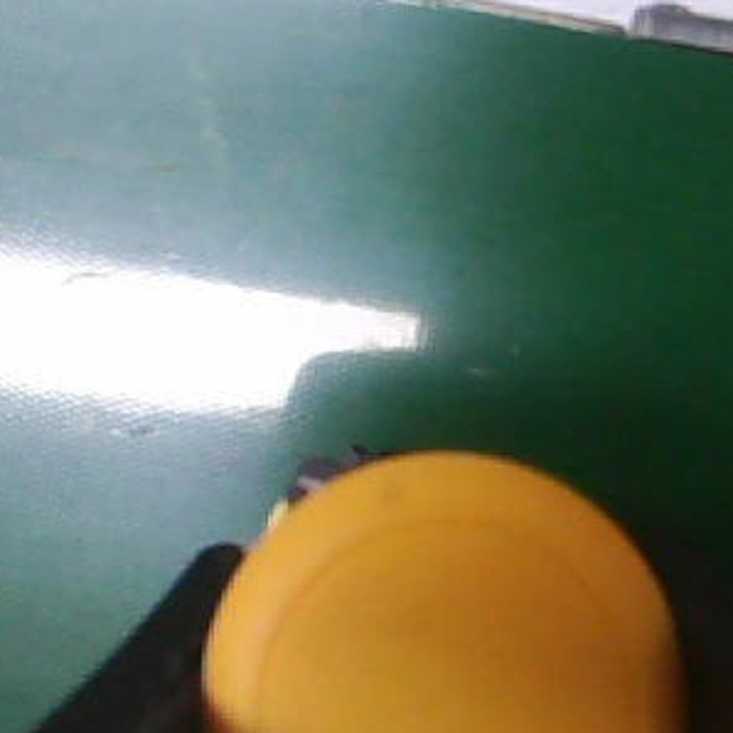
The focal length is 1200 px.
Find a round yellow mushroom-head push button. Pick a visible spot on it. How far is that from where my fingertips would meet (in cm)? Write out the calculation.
Where the fingertips would meet: pixel (450, 630), depth ≈ 11.7 cm
Round yellow mushroom-head push button: pixel (443, 662), depth ≈ 8.7 cm
Forward = object depth - fingertip depth = 8.7 - 11.7 = -3.0 cm
Right of the fingertips ≈ -0.1 cm
Down from the fingertips ≈ -0.6 cm
Total distance = sqrt(forward^2 + right^2 + down^2) = sqrt((-3.0)^2 + (-0.1)^2 + (-0.6)^2) = 3.1 cm
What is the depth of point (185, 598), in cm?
10.1
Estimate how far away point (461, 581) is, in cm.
9.0
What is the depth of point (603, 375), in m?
0.17
